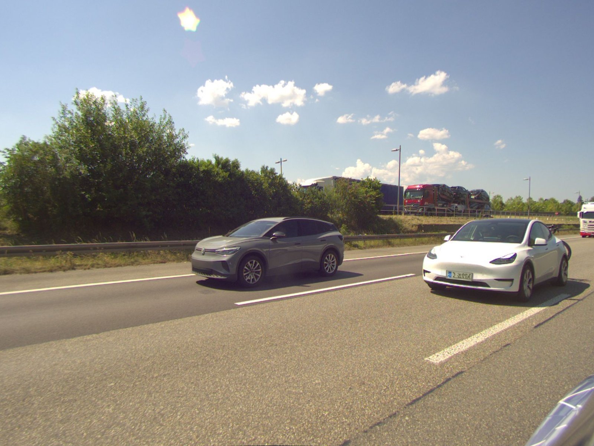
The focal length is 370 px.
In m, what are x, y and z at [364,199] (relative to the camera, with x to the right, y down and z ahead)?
(4.78, -1.62, 26.66)

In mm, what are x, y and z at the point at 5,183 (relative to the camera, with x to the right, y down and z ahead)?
(-10656, -1381, 12811)

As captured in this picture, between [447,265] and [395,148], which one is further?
[395,148]

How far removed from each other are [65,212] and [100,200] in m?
1.66

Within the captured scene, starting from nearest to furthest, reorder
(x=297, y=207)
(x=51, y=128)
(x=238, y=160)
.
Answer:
(x=51, y=128) < (x=238, y=160) < (x=297, y=207)

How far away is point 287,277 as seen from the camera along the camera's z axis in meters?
9.80

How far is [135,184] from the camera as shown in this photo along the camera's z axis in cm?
1558

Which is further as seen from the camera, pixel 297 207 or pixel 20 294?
pixel 297 207

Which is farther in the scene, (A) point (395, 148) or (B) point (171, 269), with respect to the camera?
(A) point (395, 148)

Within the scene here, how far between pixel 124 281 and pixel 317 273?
5158 millimetres

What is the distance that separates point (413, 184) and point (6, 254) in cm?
3885

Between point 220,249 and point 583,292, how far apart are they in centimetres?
802

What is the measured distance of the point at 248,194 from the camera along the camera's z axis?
20410 mm

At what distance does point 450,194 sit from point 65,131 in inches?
1611

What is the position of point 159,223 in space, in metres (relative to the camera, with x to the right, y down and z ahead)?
(-6.53, 0.00, 17.17)

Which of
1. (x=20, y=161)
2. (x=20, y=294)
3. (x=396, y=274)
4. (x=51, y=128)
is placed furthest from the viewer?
(x=51, y=128)

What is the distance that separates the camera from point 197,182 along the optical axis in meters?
18.1

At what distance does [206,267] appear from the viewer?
9194mm

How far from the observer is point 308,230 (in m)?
9.91

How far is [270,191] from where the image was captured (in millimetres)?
21335

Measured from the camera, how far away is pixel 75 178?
13.8 metres

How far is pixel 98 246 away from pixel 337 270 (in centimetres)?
784

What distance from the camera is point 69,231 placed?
47.7 ft
